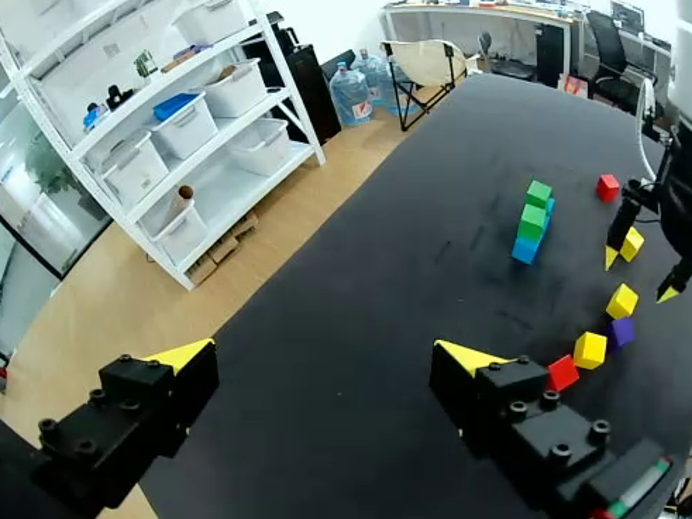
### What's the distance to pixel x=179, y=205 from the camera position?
Somewhere near 123.4 centimeters.

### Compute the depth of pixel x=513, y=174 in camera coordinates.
Looks like 42.3 centimeters.

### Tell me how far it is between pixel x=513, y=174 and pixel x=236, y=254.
Straight line: 142.7 centimeters.

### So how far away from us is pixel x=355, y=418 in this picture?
It's 28.4 centimeters away.

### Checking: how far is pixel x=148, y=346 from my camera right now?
Maybe 129.0 centimeters.

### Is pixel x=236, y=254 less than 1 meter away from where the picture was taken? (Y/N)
N

